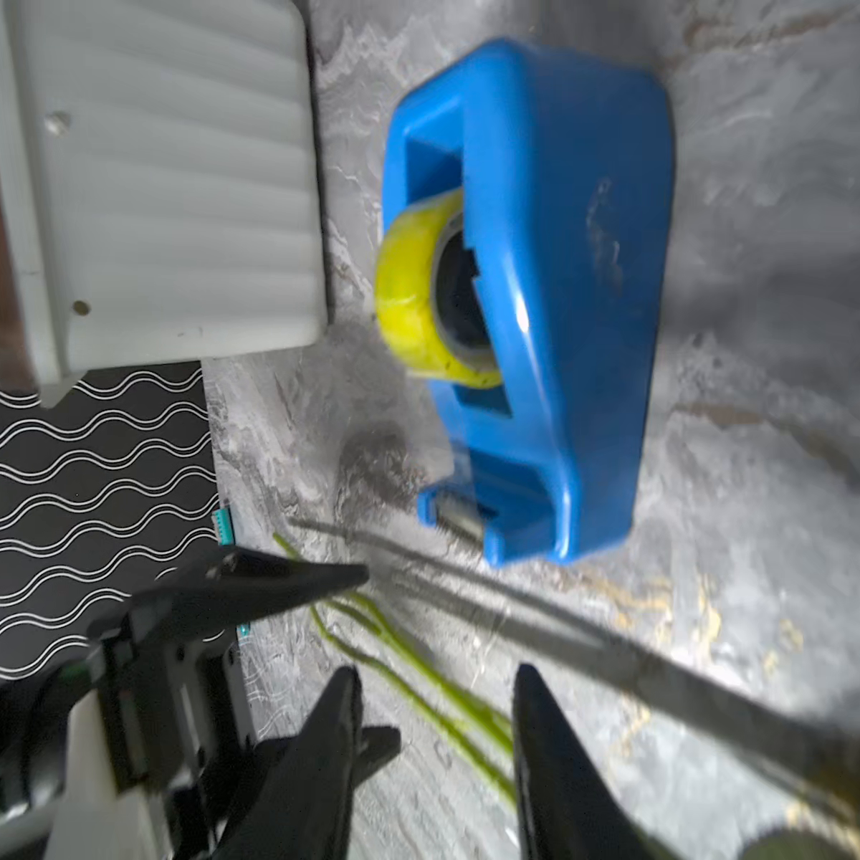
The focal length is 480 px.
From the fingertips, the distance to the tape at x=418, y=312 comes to 7.4 cm.
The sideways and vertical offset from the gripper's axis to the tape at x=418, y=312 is 0.5 cm left and 6.1 cm up.
